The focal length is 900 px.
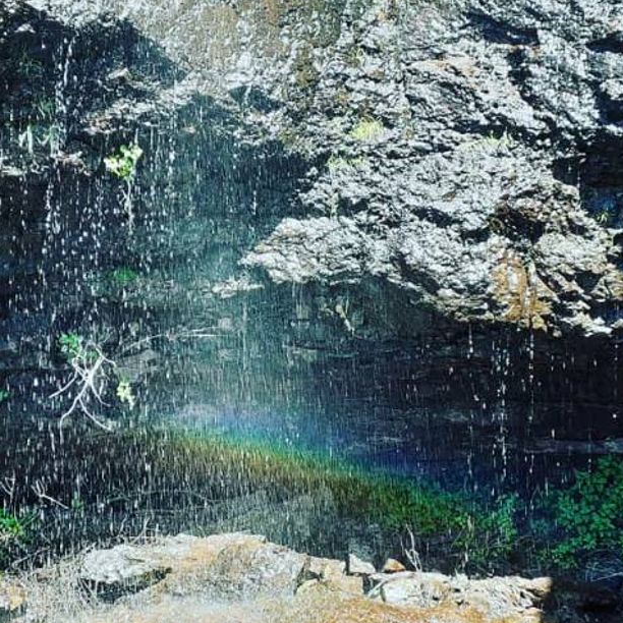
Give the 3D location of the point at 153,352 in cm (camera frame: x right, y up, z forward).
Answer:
(-116, -30, 653)

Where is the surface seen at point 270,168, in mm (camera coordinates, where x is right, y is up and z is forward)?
(-261, 898, 5667)

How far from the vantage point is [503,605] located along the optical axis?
593 centimetres

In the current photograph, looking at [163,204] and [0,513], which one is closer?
[163,204]

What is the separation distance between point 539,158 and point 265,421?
2927 millimetres

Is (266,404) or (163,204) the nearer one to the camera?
(163,204)

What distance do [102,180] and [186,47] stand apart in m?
0.98

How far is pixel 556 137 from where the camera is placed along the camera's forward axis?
5.57 m

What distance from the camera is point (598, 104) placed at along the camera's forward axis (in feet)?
17.9

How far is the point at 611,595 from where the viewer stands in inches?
234

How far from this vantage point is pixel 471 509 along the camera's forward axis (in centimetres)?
716

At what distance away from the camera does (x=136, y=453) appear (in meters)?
7.07

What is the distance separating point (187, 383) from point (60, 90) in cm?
252

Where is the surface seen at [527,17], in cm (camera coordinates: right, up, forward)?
(131, 179, 557)

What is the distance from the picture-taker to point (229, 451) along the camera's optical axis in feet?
23.8

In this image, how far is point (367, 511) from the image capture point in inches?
289

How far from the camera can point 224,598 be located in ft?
19.5

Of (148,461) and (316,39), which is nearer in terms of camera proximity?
(316,39)

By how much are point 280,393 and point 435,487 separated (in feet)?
4.94

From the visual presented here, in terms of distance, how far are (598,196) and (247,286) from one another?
2304 mm

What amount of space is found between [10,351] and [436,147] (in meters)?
3.21
